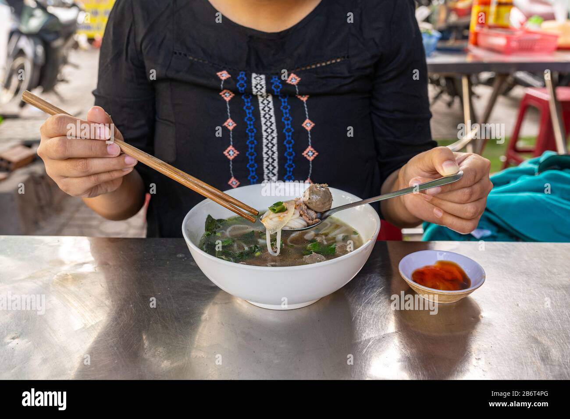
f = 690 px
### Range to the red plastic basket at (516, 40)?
Close to 67.4 in.

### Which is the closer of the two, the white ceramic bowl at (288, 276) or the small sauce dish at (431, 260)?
It's the white ceramic bowl.

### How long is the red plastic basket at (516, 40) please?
Looks like 8.0 in.

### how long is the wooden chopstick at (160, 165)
I'd guess 9.9 in.

